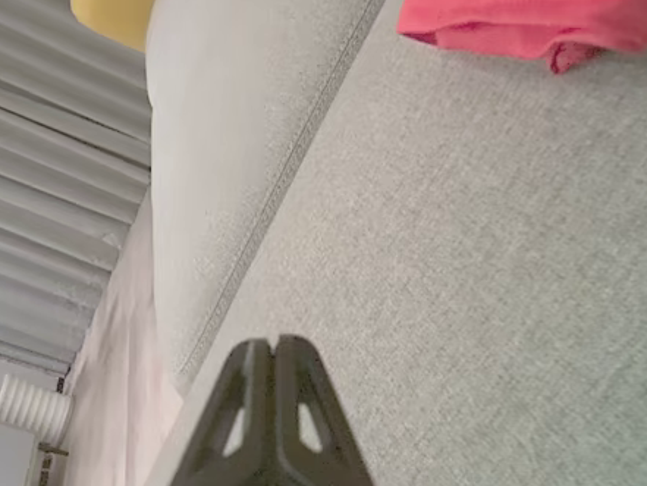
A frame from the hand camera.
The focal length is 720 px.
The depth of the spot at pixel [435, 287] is 23 centimeters.
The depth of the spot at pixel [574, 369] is 17 centimeters.
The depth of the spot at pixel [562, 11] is 17 centimeters.
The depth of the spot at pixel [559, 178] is 20 centimeters.
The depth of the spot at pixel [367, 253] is 28 centimeters.
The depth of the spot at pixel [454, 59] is 28 centimeters.
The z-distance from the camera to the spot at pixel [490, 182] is 23 centimeters.
